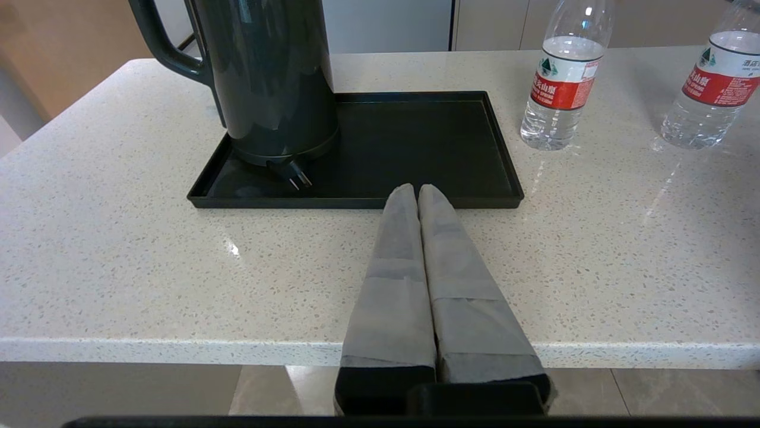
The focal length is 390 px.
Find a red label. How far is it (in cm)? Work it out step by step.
Position in the image: (716, 90)
Edge pixels: (717, 106), (722, 75)
Size in the image = √((722 − 717)² + (106 − 75)²) = 31 px
Real size ≈ 3.3 cm
Distance = focal length × real size ÷ size in the image = 390 × 3.3 ÷ 31 = 41.5 cm
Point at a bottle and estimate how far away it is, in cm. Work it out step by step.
Position in the image: (579, 30)
Edge pixels: (538, 63), (593, 79)
Size in the image = √((593 − 538)² + (79 − 63)²) = 57 px
Real size ≈ 5.9 cm
Distance = focal length × real size ÷ size in the image = 390 × 5.9 ÷ 57 = 40.4 cm
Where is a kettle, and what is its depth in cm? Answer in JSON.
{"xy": [262, 67], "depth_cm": 38.3}
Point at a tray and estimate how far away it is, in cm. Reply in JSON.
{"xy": [420, 137], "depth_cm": 49.8}
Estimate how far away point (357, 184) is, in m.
0.434
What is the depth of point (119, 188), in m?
0.450
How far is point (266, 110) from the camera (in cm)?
41.4
